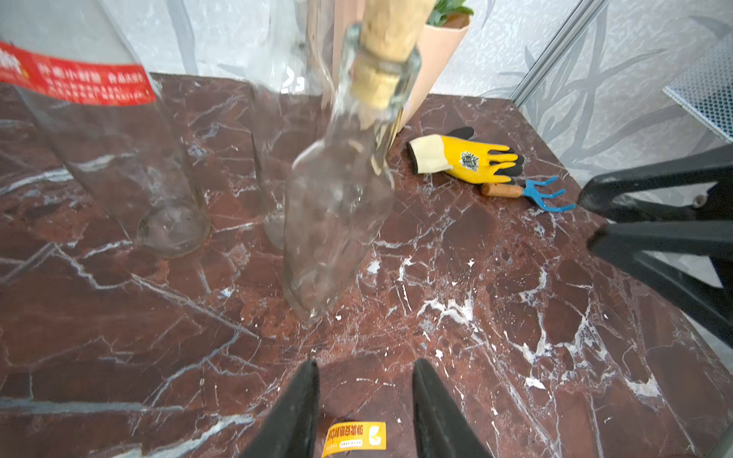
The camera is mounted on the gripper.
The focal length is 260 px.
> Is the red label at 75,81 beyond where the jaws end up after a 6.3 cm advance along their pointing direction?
yes
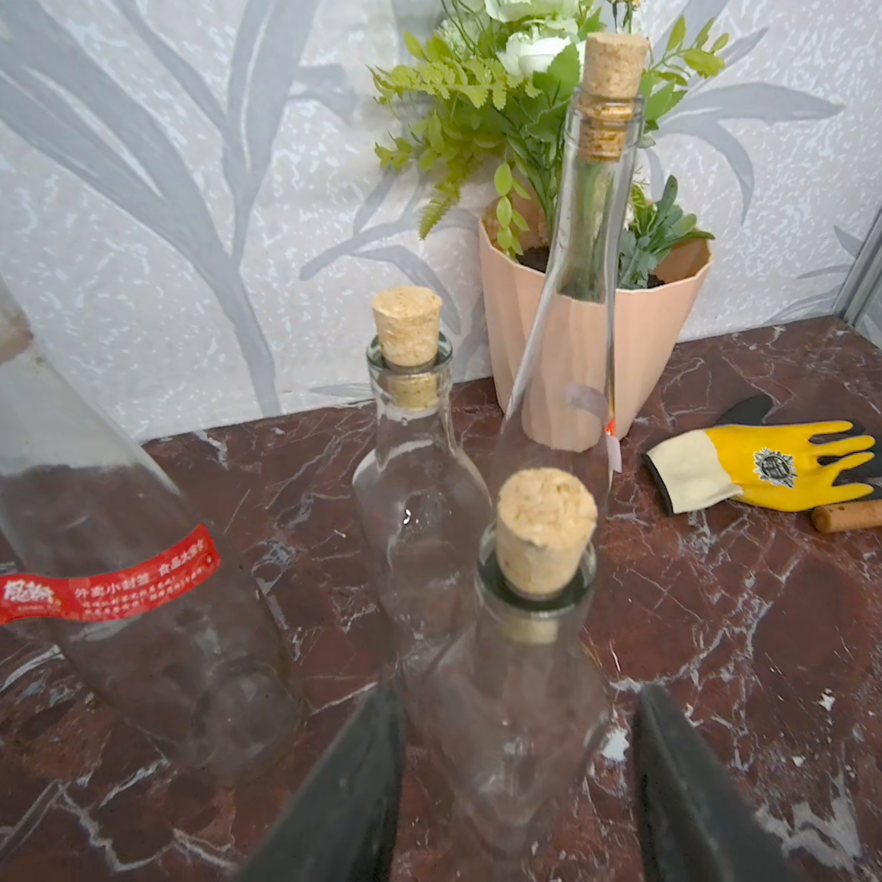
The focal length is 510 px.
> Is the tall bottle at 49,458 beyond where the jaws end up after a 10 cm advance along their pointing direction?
no
